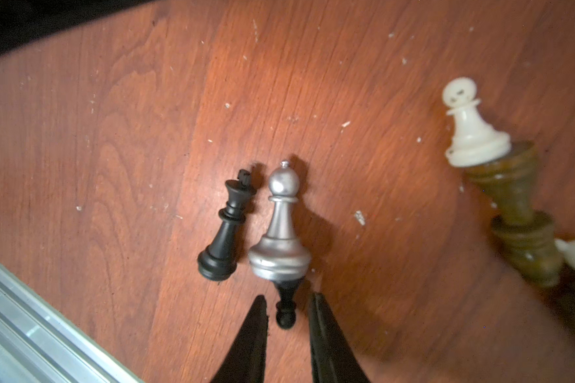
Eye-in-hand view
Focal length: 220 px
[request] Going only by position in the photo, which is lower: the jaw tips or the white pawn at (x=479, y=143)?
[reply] the jaw tips
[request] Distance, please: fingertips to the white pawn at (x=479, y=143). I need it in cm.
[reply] 8.8 cm
